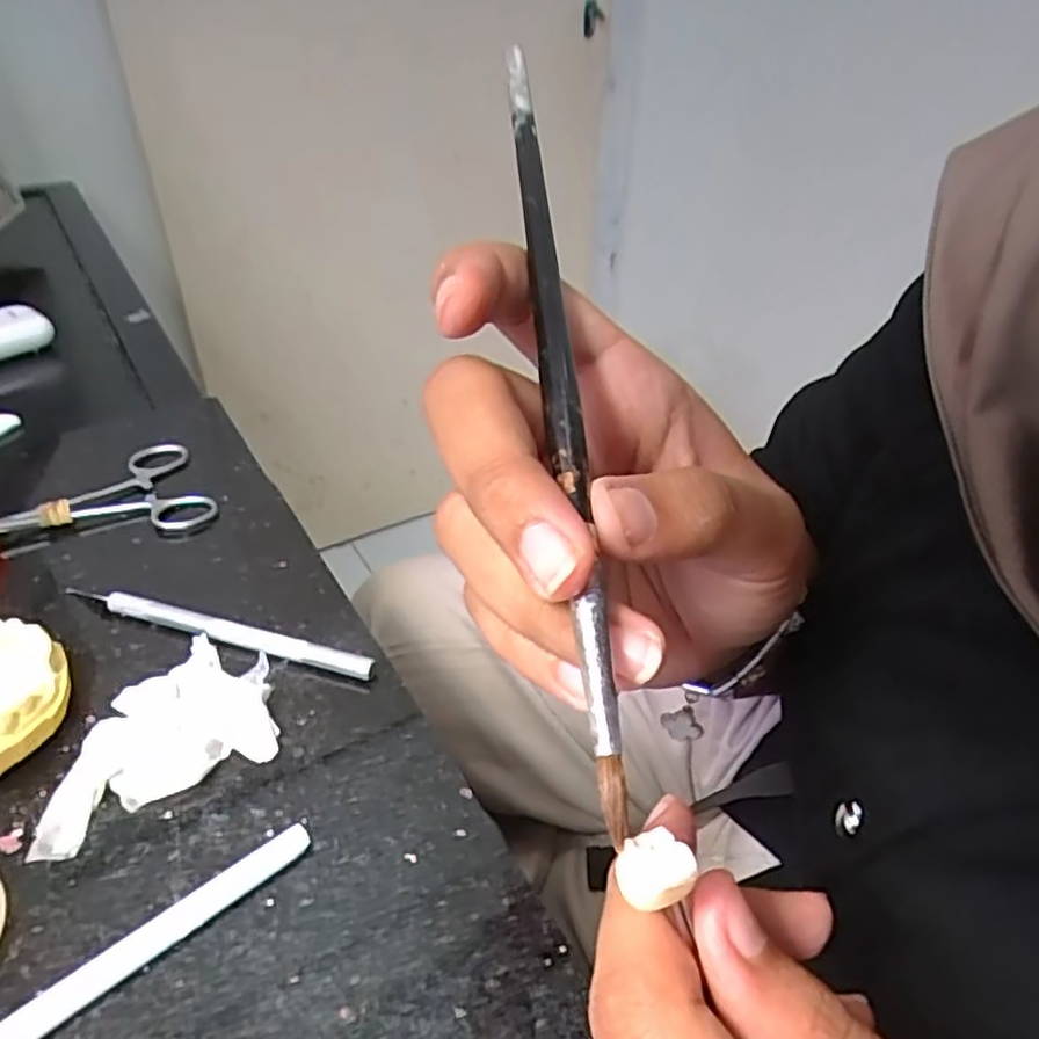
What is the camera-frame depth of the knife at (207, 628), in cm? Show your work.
Edges: (65, 589), (372, 671)
Physical size parallel to the image plane ≈ 12.3 cm
Apparent size = √((372 − 65)² + (671 − 589)²) = 318 px
Focal length ≈ 760 px
Depth = focal length × physical size / apparent size = 760 × 12.3 / 318 = 29.4 cm
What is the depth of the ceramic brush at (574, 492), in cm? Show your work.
Edges: (508, 50), (625, 842)
Physical size parallel to the image plane ≈ 15.7 cm
Apparent size = √((625 − 508)² + (842 − 50)²) = 801 px
Depth = focal length × physical size / apparent size = 760 × 15.7 / 801 = 14.9 cm
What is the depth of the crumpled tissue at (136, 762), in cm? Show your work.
Edges: (25, 857), (279, 733)
Physical size parallel to the image plane ≈ 9.6 cm
Apparent size = √((279 − 25)² + (857 − 733)²) = 283 px
Depth = focal length × physical size / apparent size = 760 × 9.6 / 283 = 25.8 cm
